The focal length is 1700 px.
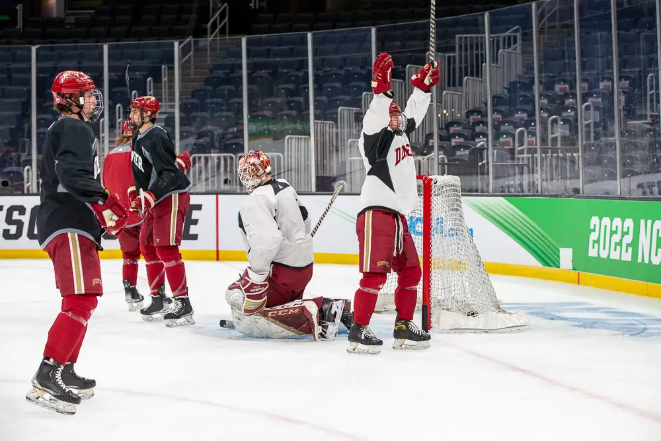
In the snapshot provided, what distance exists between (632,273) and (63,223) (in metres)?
7.46

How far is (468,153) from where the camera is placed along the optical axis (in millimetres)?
17828

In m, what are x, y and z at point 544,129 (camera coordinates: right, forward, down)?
(2.03, 16.14, -0.86)

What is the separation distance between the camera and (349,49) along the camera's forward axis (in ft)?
66.1

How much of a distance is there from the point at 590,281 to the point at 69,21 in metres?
20.1

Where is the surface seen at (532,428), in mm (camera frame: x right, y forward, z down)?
(724, 6113, 744)

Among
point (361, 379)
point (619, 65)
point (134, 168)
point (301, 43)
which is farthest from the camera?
point (301, 43)

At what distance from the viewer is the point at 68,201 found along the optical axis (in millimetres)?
6738

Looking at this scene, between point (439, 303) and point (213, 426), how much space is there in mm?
4499

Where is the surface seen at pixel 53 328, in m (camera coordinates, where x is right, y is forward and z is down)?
(-1.08, 6.64, 0.42)

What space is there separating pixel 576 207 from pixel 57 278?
341 inches

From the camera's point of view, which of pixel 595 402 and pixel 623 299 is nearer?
pixel 595 402

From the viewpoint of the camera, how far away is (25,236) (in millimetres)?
20875

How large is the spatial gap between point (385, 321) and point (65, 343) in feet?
15.9

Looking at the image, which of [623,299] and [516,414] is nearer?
[516,414]

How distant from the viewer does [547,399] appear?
22.9 feet

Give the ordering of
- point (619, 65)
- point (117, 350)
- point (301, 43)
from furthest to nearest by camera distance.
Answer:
point (301, 43) > point (619, 65) > point (117, 350)

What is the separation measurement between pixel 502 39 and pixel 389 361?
30.7 ft

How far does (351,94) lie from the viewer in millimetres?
19812

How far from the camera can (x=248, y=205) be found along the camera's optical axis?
29.9 ft

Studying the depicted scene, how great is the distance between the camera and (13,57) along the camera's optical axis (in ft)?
70.2

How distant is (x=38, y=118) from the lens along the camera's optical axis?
21.4 meters

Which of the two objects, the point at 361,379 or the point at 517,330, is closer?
the point at 361,379
